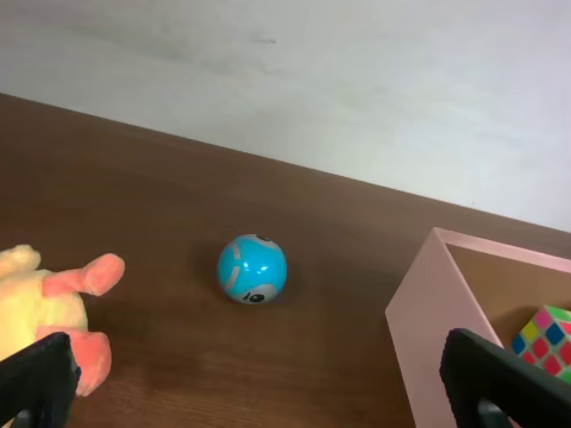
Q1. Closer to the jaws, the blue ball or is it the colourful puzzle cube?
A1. The blue ball.

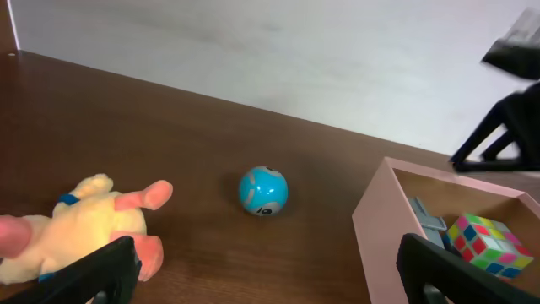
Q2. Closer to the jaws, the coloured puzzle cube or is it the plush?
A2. The plush.

